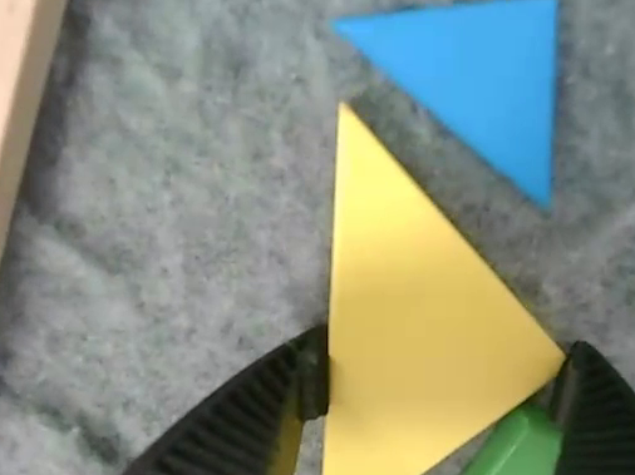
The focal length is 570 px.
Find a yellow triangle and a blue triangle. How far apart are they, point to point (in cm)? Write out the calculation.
Yellow triangle: at (436, 350), depth ≈ 22.9 cm
Blue triangle: at (474, 62), depth ≈ 19.3 cm
Difference in the image plane ≈ 10.4 cm
Depth difference = 22.9 − 19.3 = 3.6 cm
Total distance = √(difference in the image plane² + depth difference²) = √(10.4² + 3.6²) = 11.0 cm
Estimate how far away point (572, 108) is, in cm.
20.5
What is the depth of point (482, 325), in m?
0.226
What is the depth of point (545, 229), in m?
0.224
